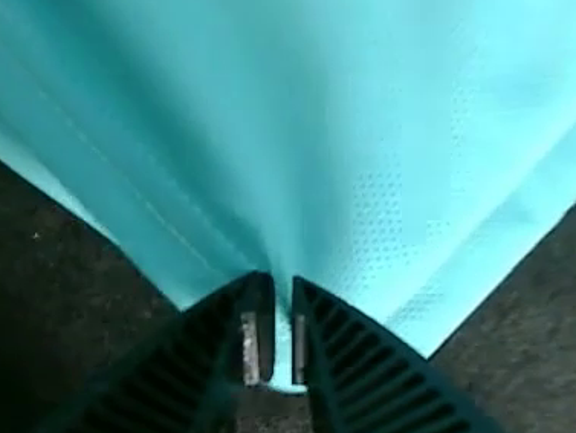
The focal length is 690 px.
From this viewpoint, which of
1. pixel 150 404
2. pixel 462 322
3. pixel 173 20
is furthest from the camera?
pixel 462 322

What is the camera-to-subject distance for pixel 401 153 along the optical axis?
0.14 meters

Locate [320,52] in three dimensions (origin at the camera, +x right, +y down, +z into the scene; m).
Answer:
(0.006, -0.033, 0.138)

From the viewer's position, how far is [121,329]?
0.16 m

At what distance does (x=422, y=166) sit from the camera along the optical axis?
14.6 centimetres

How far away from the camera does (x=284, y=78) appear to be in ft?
0.46

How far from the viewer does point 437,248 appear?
0.15 metres

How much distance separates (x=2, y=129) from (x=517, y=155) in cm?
10.7

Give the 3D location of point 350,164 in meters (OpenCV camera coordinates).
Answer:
(0.013, -0.011, 0.144)

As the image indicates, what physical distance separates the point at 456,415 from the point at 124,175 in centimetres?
8.3

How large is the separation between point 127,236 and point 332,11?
0.205ft

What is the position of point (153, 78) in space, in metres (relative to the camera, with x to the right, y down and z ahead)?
(-0.026, -0.027, 0.135)

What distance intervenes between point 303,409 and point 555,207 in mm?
75

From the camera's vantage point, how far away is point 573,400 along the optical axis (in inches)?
6.82

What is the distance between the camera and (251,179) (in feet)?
0.46

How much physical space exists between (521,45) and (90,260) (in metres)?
0.10

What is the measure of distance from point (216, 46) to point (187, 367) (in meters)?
0.06

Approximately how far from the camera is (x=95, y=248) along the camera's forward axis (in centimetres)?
15.3

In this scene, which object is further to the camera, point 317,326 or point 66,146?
point 66,146

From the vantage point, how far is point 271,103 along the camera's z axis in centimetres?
14.0

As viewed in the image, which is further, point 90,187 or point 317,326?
point 90,187

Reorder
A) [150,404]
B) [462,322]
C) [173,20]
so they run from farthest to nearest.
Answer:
[462,322] → [173,20] → [150,404]

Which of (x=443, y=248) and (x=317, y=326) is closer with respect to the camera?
(x=317, y=326)
